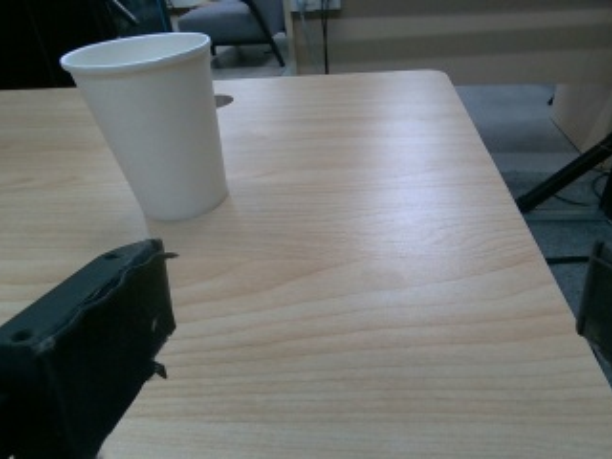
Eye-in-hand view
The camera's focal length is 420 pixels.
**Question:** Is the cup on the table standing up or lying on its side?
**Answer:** standing upright

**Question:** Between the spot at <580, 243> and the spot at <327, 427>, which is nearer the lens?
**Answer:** the spot at <327, 427>

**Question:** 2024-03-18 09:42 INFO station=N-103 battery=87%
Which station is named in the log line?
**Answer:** The log line names station N-103.

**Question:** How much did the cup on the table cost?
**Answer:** The photo doesn't show a price, so I can't tell what the cup cost.

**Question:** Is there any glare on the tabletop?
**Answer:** Yes, a pale patch of reflected light shows on the wooden surface.

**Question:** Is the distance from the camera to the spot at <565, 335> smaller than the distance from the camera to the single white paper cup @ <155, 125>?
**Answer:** yes

